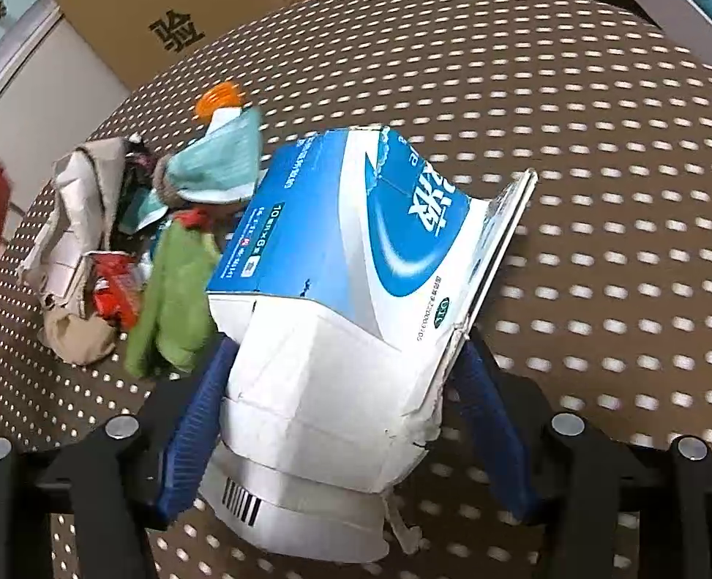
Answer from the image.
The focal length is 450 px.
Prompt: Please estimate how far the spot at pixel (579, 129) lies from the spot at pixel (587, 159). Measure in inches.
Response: 0.7 in

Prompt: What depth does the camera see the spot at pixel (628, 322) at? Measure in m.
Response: 0.121 m

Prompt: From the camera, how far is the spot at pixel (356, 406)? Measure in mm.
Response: 103 mm

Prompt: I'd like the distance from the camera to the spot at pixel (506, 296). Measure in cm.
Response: 14.2 cm

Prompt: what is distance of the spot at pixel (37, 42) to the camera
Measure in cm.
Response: 69.0 cm

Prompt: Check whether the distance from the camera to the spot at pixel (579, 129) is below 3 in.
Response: nope

